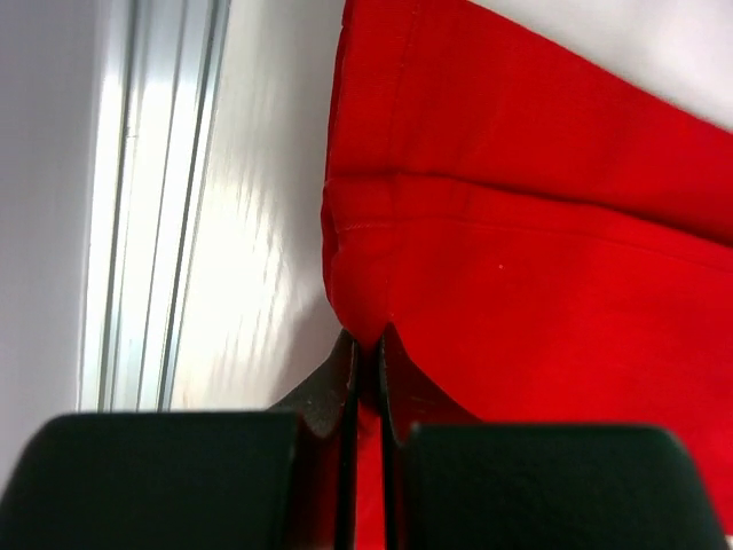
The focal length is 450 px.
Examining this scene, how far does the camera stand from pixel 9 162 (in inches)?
6.62

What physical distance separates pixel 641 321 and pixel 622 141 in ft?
0.302

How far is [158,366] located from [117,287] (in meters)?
0.043

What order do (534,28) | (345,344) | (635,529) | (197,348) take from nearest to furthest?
(635,529) → (345,344) → (534,28) → (197,348)

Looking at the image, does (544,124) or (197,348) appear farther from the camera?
(197,348)

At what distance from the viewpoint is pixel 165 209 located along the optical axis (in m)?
0.185

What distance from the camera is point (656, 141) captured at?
0.627 feet

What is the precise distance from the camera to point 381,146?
0.568ft

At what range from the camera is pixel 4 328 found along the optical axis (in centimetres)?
18.6

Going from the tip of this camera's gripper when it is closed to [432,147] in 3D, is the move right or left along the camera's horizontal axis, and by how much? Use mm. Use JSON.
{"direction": "right", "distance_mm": 25}

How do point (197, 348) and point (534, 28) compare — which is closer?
point (534, 28)

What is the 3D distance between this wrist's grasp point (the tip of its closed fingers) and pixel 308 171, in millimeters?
75

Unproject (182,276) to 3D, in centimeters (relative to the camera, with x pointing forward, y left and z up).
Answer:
(19.7, 8.4, 0.0)

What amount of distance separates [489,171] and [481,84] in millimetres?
34

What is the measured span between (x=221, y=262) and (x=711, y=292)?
0.237 meters

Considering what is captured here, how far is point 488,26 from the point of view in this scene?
16.5cm

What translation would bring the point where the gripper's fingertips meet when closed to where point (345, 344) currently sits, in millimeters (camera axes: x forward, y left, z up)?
(-29, 6, 0)

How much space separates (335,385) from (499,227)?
0.416ft

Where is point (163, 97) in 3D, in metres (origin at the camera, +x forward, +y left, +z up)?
(0.170, 0.080, 0.069)

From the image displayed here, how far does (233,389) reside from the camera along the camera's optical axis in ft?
0.717

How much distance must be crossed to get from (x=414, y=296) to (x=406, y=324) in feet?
0.043

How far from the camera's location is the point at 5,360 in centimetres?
18.9

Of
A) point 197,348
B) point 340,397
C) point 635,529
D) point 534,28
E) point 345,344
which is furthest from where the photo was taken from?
point 197,348

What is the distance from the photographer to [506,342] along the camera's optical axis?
21.8cm

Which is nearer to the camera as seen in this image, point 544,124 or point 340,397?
point 340,397

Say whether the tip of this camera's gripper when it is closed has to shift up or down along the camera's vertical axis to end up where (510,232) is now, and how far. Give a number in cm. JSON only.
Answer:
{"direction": "up", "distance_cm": 3.8}

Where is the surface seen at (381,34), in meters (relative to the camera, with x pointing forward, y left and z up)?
(0.160, -0.003, 0.087)
